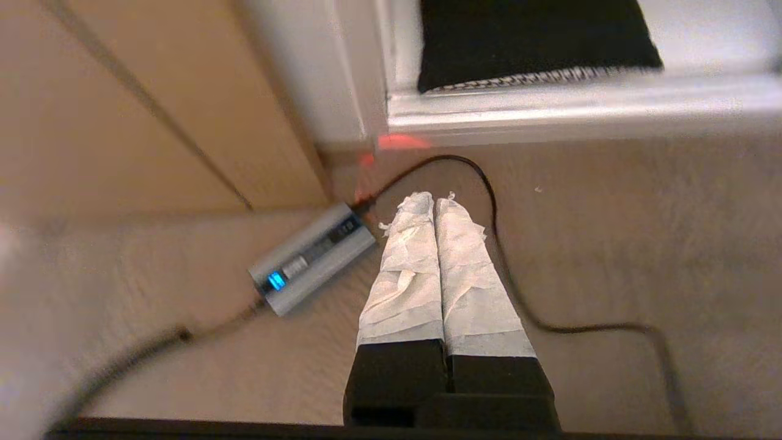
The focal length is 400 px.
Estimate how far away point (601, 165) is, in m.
0.786
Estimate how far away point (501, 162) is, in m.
0.808
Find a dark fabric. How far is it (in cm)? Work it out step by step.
Pixel: (492, 38)
Edges: (424, 46), (654, 46)
Apparent size = 654 − 424 = 230 px
Actual size ≈ 41.2 cm
Depth = focal length × actual size / apparent size = 400 × 41.2 / 230 = 71.7 cm
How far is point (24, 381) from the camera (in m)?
0.722
